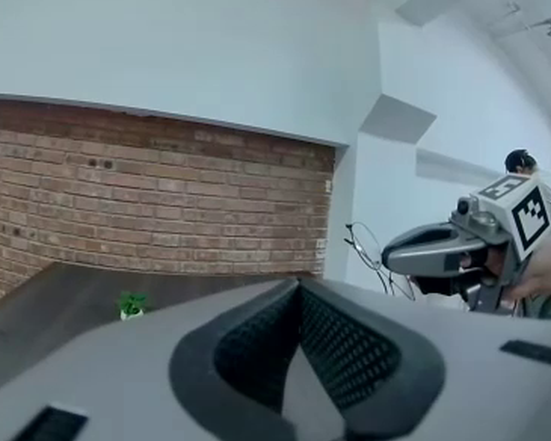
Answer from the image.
Operator: Estimate the camera's range to the surface at (x=307, y=345).
(A) 11.2 centimetres
(B) 18.3 centimetres
Robot: A
Operator: How far does the brick wall at pixel (x=112, y=201) sit from the surface at (x=159, y=33)?
(A) 34.6 centimetres
(B) 72.0 centimetres
Robot: B
Operator: Find the real distance, not the image one, between the surface at (x=307, y=345) and the surface at (x=390, y=23).
(A) 126.3 centimetres
(B) 273.2 centimetres
Robot: A
Operator: closest to cam between the brick wall at pixel (x=112, y=201) and the surface at (x=159, y=33)?
(A) the surface at (x=159, y=33)
(B) the brick wall at pixel (x=112, y=201)
Robot: A
